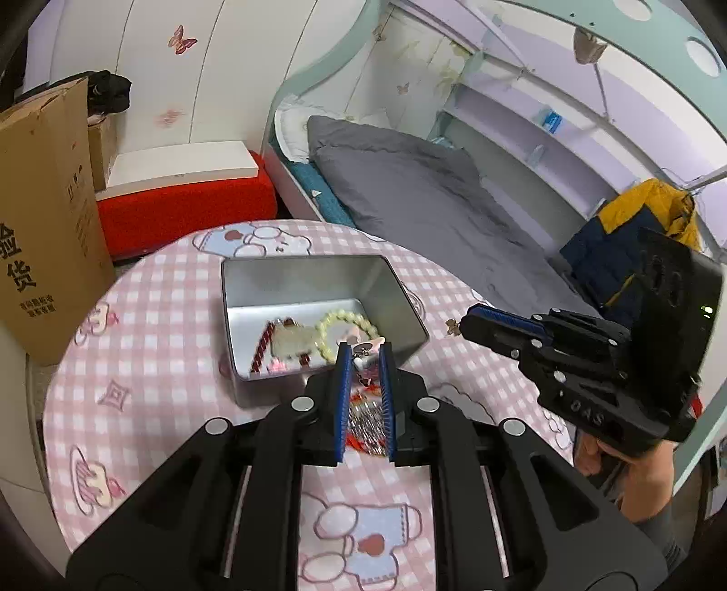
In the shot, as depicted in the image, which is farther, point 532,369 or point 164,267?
point 164,267

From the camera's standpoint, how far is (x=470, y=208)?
3.798 ft

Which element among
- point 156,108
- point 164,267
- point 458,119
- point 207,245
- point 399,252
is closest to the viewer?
point 164,267

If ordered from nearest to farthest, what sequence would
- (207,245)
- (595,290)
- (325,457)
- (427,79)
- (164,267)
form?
1. (325,457)
2. (164,267)
3. (207,245)
4. (595,290)
5. (427,79)

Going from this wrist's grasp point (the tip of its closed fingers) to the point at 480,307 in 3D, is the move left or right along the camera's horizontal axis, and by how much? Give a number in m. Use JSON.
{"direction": "right", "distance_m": 0.075}

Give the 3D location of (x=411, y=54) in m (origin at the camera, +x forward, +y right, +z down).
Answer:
(1.182, 0.255, -1.266)

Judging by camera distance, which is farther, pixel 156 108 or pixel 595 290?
pixel 595 290

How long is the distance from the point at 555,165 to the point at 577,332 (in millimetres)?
1539

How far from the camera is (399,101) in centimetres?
142.1

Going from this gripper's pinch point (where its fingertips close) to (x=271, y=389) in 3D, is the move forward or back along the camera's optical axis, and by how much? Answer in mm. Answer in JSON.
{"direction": "forward", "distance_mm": 33}

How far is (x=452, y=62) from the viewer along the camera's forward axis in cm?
133.3

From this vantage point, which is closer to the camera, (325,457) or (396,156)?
(325,457)

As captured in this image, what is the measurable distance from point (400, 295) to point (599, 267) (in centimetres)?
127.0

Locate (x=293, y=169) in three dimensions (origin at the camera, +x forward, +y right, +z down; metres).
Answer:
(1.045, -0.292, -0.448)

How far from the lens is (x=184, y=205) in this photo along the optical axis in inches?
34.10

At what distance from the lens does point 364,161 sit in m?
1.067

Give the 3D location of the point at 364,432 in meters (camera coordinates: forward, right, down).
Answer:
(0.202, -0.001, 0.121)

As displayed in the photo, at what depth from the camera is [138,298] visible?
19.5cm

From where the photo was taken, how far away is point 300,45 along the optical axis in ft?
2.960

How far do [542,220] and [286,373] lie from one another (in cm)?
164.1

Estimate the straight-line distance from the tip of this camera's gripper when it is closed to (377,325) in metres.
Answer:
0.141

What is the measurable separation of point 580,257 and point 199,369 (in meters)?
1.404

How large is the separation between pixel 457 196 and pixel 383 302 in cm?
110.3

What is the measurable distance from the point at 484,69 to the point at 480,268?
151.9 cm

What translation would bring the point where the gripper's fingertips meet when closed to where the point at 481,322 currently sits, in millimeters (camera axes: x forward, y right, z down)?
(24, 68, -11)

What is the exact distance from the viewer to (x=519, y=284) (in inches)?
34.58

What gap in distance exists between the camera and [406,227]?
869 millimetres
